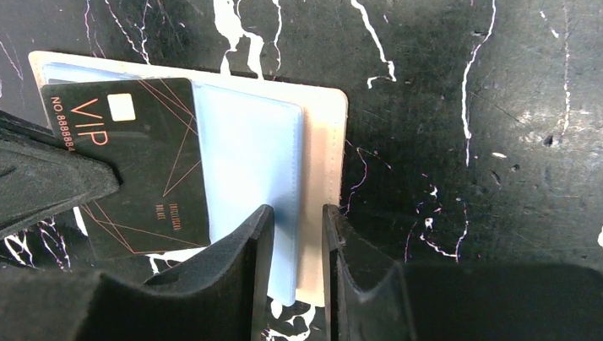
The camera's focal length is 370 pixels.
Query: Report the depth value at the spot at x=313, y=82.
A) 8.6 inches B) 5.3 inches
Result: B
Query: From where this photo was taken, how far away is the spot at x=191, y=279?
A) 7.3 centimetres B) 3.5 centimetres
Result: A
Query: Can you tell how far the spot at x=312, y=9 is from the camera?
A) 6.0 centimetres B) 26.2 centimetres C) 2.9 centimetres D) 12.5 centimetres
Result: D
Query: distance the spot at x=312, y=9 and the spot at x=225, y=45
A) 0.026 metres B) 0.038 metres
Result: B
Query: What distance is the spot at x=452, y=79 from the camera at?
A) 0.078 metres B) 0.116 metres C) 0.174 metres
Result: B
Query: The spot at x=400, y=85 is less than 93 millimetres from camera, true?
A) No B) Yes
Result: A
